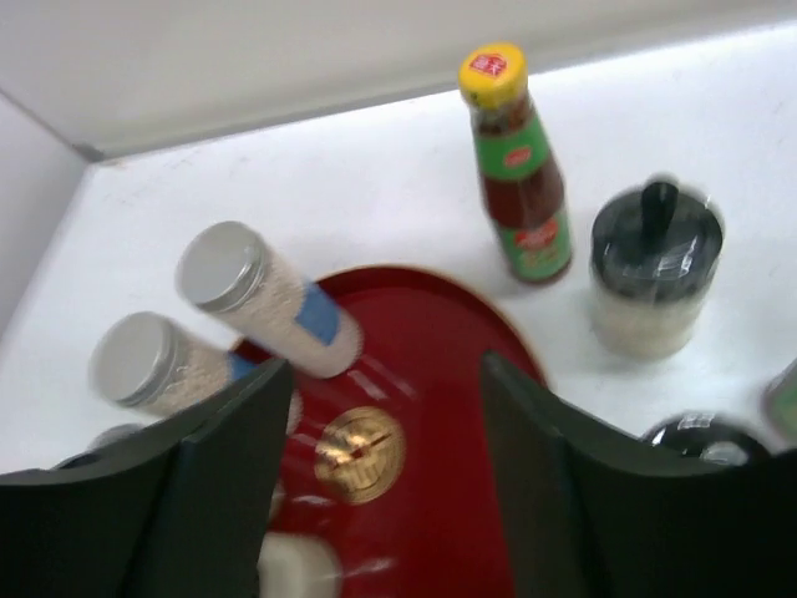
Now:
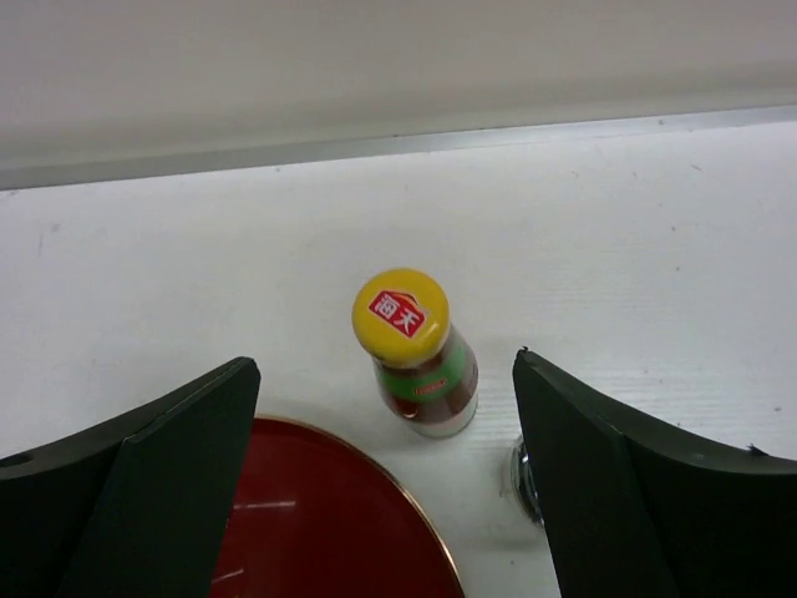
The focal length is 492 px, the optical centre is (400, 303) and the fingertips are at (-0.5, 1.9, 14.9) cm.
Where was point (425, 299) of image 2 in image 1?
[507, 53]
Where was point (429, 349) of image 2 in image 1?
[510, 89]
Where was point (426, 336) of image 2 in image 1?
[508, 78]
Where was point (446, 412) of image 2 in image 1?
[536, 217]
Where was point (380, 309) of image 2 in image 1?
[477, 65]
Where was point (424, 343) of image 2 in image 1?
[506, 83]
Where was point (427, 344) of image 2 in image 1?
[508, 84]
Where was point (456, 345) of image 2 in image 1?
[538, 123]
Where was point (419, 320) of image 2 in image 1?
[502, 65]
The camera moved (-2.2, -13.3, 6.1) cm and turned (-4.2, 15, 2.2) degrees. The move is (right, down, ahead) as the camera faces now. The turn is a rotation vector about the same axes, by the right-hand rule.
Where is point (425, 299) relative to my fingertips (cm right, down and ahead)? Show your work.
Same point in image 1: (507, 53)
Lens distortion: small
With the camera's turn undone = (507, 53) rotated by (4.2, -15, -2.2) degrees = (368, 10)
Parallax in y = 10 - 299 = -289 px
Pixels from centre = 10 - 303 = -293 px
Depth = (focal length · move down - pixels from centre · move ahead) / parallax = (492 · (-13.3) - (-293) · 6.1) / (-289) = (-6543.6 - (-1787.3)) / (-289) = -4756.3 / (-289) = 16.5 cm
Right of the camera = (x - centre x) · depth / focal length = (425 - 400) · 16.5 / 492 = 0.8 cm
Down from the camera = (y - centre y) · depth / focal length = (299 - 303) · 16.5 / 492 = -0.1 cm
From the fingertips = (right, down, depth) - fingertips = (0.8, -0.1, 16.5) - (-0.5, 1.9, 14.9) = (1.3, -2.0, 1.6) cm
If I closed now, would that point be between the fingertips? no
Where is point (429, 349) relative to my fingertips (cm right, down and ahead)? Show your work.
Same point in image 1: (510, 89)
Lens distortion: small
With the camera's turn undone = (510, 89) rotated by (4.2, -15, -2.2) degrees = (372, 48)
Parallax in y = 48 - 349 = -301 px
Pixels from centre = 48 - 303 = -255 px
Depth = (focal length · move down - pixels from centre · move ahead) / parallax = (492 · (-13.3) - (-255) · 6.1) / (-301) = (-6543.6 - (-1555.5)) / (-301) = -4988.1 / (-301) = 16.6 cm
Right of the camera = (x - centre x) · depth / focal length = (429 - 400) · 16.6 / 492 = 1.0 cm
Down from the camera = (y - centre y) · depth / focal length = (349 - 303) · 16.6 / 492 = 1.6 cm
From the fingertips = (right, down, depth) - fingertips = (1.0, 1.6, 16.6) - (-0.5, 1.9, 14.9) = (1.5, -0.3, 1.7) cm
If I closed now, would that point be between the fingertips? maybe
